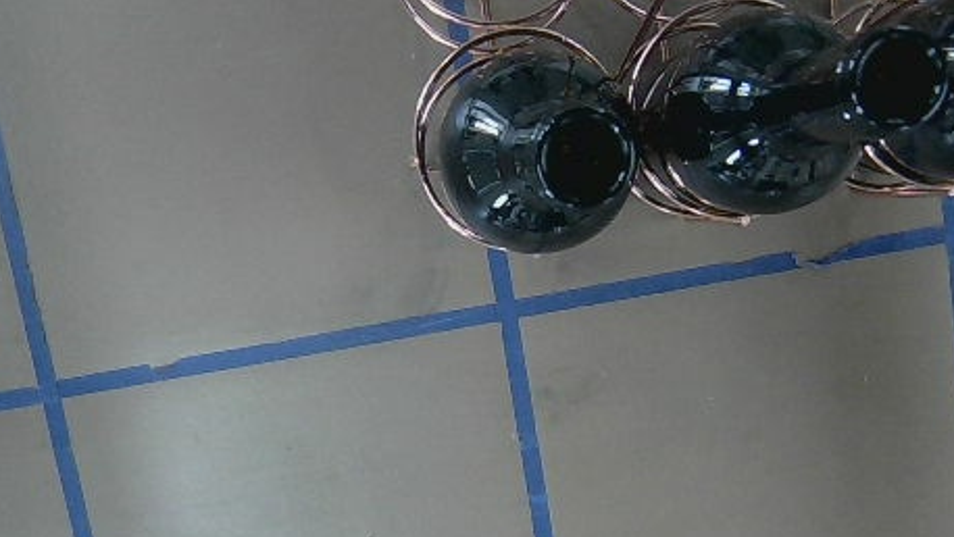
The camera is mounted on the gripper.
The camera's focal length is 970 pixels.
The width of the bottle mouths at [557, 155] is 23mm.
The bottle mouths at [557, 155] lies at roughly 248mm from the camera.
